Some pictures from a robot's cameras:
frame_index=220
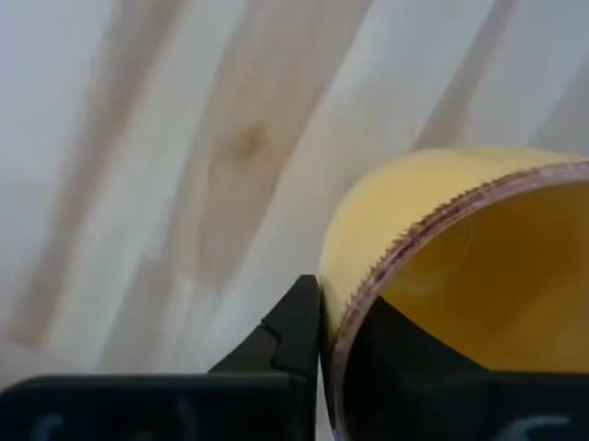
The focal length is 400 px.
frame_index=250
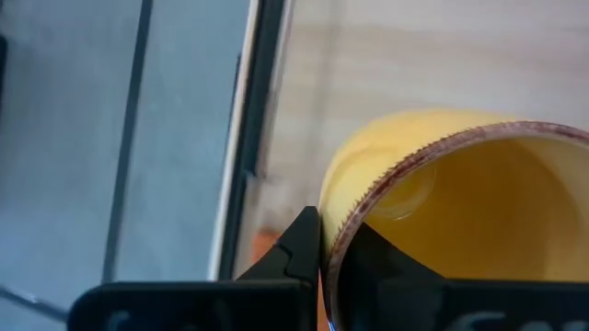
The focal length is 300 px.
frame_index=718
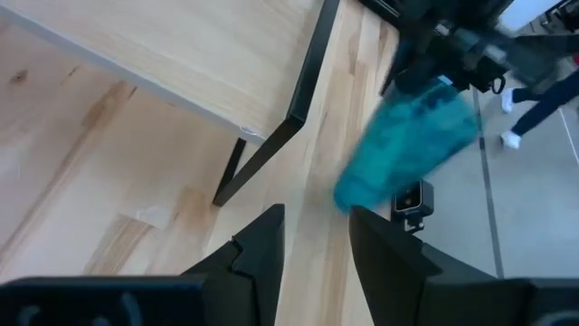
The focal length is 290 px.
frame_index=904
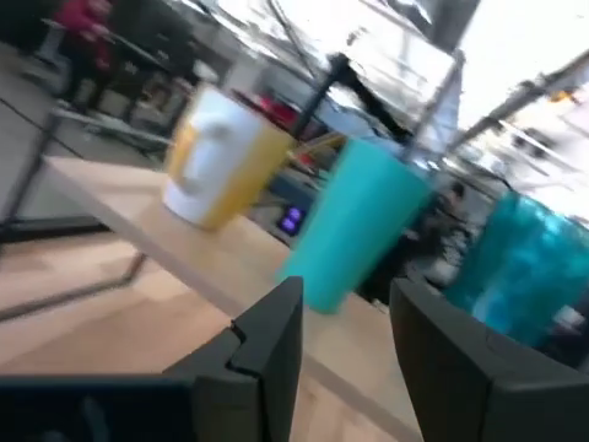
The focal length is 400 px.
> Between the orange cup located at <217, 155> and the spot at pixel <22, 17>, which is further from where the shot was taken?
the spot at pixel <22, 17>
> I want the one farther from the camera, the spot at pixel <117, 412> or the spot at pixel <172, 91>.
the spot at pixel <172, 91>
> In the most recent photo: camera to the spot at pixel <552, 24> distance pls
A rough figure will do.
3.05 m
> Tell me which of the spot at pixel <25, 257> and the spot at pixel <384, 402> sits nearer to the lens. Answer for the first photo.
the spot at pixel <384, 402>
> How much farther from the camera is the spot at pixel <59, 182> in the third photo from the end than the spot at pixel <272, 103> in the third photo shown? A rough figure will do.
1.49 m
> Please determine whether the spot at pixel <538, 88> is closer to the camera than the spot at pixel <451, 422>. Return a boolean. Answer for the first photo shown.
false
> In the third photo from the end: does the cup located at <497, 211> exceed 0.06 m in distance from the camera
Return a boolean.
true
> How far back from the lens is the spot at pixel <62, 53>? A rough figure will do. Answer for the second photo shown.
1.76 m
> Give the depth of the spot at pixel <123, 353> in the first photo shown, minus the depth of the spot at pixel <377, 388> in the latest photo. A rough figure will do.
-0.06 m
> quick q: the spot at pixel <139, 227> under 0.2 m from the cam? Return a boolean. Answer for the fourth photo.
false
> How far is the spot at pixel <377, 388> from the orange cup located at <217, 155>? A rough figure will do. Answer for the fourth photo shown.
0.20 m
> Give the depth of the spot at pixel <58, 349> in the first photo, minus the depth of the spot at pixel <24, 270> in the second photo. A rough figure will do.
-1.55 m
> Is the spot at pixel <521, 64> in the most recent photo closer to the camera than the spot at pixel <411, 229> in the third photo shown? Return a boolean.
false
